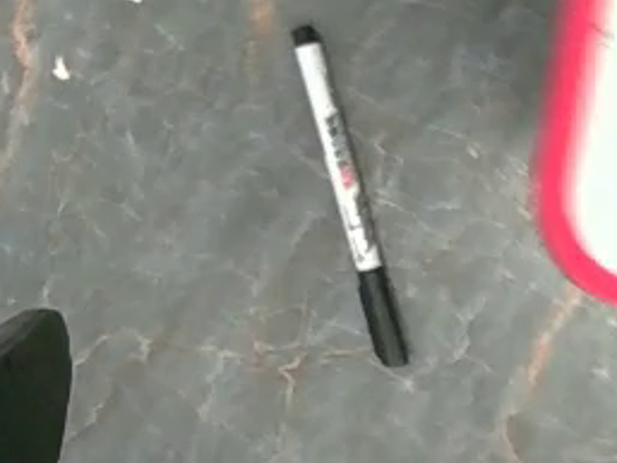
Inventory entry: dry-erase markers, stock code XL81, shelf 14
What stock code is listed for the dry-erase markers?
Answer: XL81
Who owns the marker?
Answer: The photo doesn't show who owns the marker, so I can't tell.
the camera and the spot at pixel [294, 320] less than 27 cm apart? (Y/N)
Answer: N
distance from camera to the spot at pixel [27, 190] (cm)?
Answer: 47.1 cm
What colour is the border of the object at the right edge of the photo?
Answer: The border is a bright pinkish red.
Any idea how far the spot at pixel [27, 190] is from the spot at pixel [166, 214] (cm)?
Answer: 6.8 cm
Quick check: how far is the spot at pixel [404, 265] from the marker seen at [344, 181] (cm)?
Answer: 4.2 cm
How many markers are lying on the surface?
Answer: Just one
